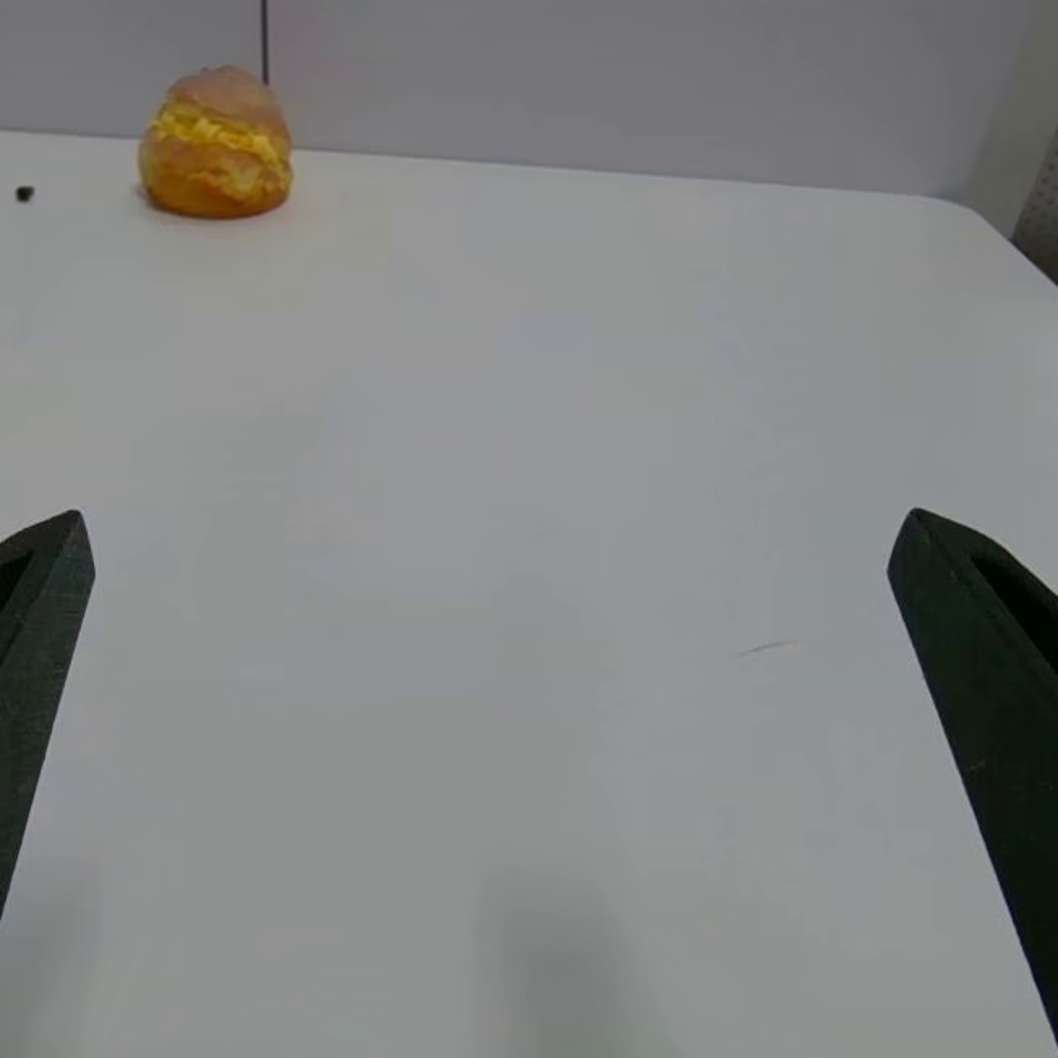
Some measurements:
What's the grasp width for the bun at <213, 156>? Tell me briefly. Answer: The real width of the bun at <213, 156> is roughly 71 mm.
